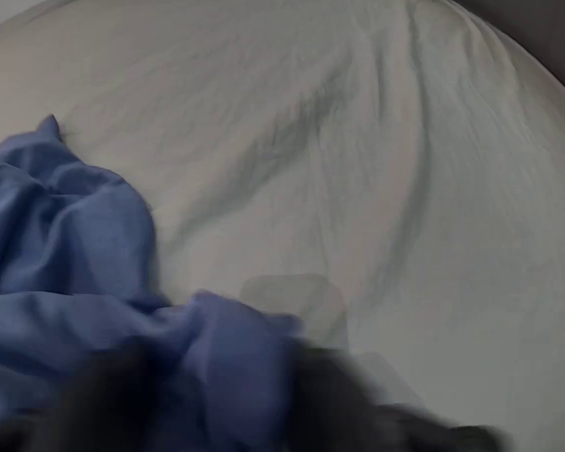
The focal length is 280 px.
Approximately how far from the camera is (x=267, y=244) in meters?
0.14

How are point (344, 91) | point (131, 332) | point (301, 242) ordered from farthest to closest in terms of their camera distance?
1. point (344, 91)
2. point (301, 242)
3. point (131, 332)

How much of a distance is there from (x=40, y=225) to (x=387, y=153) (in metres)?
0.22

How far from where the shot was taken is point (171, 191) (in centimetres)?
15.2

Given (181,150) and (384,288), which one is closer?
(384,288)

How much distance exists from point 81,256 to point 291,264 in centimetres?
10.7

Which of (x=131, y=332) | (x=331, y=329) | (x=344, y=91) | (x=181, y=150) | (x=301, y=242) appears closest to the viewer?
(x=131, y=332)

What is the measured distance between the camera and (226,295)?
126mm

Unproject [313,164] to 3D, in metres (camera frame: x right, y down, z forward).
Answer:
(0.019, -0.037, 0.170)

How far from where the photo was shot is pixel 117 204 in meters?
0.14

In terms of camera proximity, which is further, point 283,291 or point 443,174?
point 443,174

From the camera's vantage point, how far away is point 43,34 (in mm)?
346

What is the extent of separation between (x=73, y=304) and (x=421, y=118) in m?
0.26

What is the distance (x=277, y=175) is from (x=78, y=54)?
343mm

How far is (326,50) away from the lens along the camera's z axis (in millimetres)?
256

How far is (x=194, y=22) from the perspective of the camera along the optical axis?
296mm

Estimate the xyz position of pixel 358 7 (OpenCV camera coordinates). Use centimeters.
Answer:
(14.4, -34.5, 36.4)

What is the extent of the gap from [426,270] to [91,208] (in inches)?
7.25

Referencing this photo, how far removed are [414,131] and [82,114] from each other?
273 millimetres

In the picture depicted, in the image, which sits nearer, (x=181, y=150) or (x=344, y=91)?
(x=181, y=150)

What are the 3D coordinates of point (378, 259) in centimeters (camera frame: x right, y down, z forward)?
(5.0, 1.7, 14.1)

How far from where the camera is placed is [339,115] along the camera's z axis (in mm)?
197

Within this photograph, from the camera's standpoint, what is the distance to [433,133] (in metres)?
0.20
